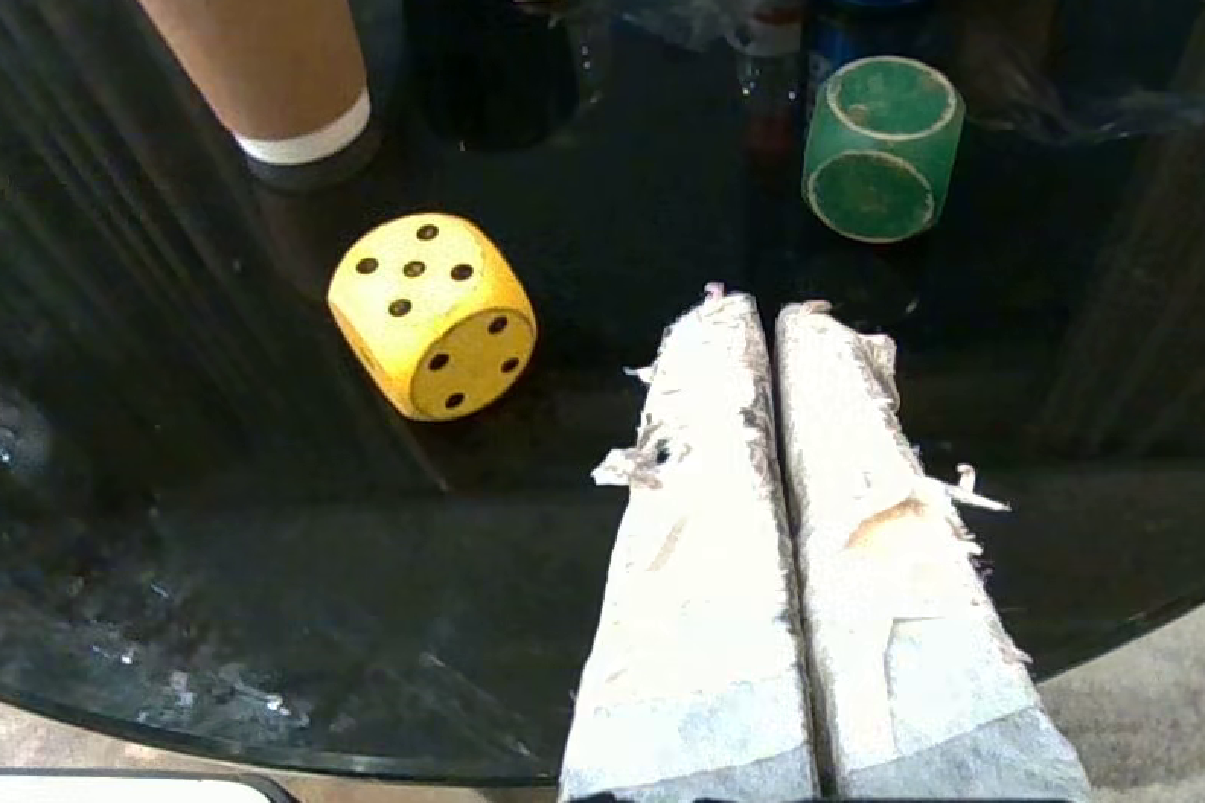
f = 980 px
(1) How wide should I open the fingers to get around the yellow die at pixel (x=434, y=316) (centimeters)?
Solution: 5.5 cm
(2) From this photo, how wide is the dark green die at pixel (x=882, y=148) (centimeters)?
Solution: 5.1 cm
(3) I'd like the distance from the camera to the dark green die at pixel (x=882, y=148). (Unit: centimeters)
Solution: 33.1 cm
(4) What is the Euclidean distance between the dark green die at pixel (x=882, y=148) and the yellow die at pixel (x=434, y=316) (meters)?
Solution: 0.158 m
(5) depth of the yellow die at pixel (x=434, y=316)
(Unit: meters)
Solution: 0.293 m
